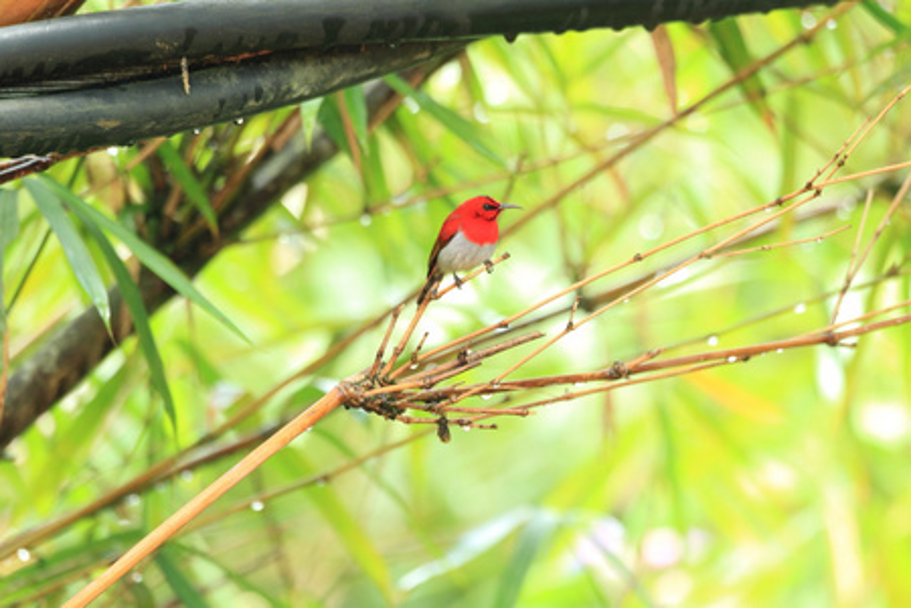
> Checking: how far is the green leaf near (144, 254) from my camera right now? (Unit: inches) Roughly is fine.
Approximately 47 inches.
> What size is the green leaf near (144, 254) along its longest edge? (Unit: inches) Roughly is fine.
It measures roughly 7 inches.
